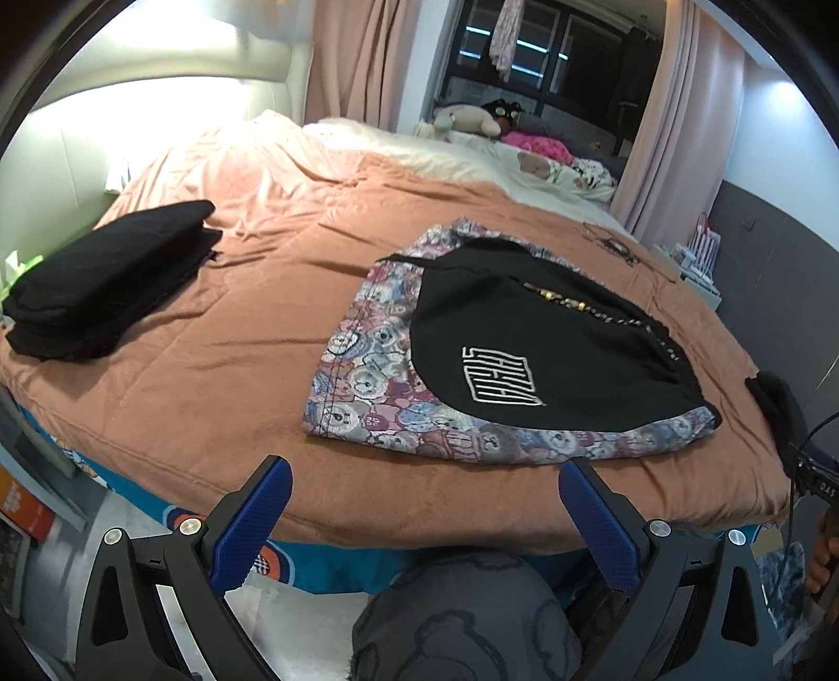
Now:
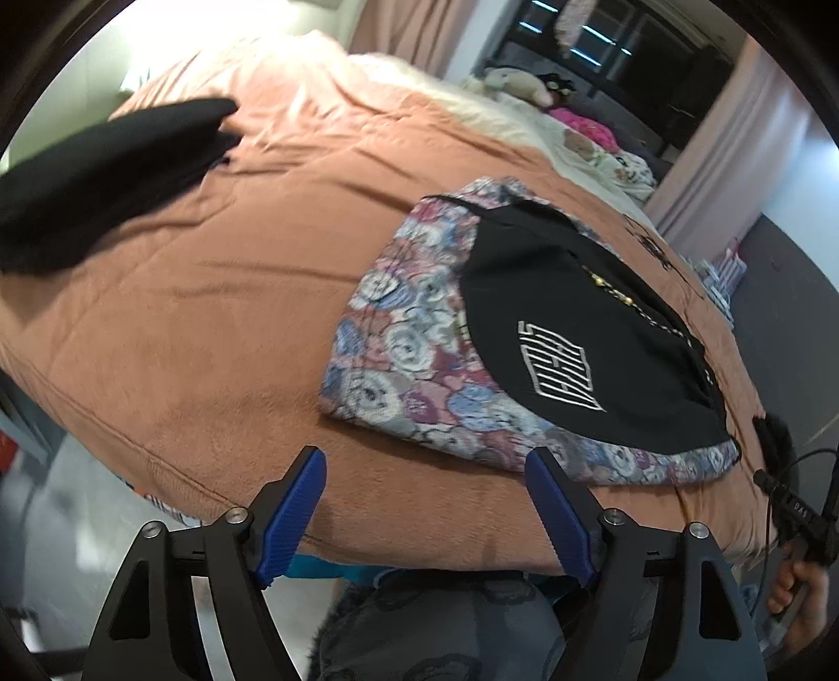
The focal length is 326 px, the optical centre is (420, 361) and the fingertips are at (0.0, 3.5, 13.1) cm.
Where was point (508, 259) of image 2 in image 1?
[452, 297]
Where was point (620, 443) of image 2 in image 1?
[560, 429]
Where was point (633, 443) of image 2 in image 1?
[577, 427]
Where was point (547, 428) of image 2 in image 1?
[482, 425]
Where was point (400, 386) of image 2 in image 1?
[361, 410]
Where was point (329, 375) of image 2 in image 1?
[308, 407]
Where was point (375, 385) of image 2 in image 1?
[341, 411]
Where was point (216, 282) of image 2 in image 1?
[225, 356]
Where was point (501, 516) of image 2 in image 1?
[447, 494]
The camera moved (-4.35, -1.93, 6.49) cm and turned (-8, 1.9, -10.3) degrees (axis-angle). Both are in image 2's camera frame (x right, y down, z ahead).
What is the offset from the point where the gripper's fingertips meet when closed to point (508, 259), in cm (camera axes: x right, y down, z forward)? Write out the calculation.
In image 1: (452, 297)
Lens distortion: too large to triangulate
Depth ≈ 29.2 cm
Right of the camera ≈ 8.4 cm
Down from the camera ≈ -9.8 cm
From the fingertips = (right, down, depth) - fingertips = (8.4, -9.8, 29.2) - (0.0, 3.5, 13.1) = (8.4, -13.3, 16.1) cm
Between the fingers? no
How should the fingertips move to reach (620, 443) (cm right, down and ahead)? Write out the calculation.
In image 1: (560, 429)
Lens distortion: too large to triangulate
Depth ≈ 19.4 cm
Right of the camera ≈ 14.1 cm
Down from the camera ≈ 5.8 cm
From the fingertips = (right, down, depth) - fingertips = (14.1, 5.8, 19.4) - (0.0, 3.5, 13.1) = (14.1, 2.3, 6.3) cm
Between the fingers? no
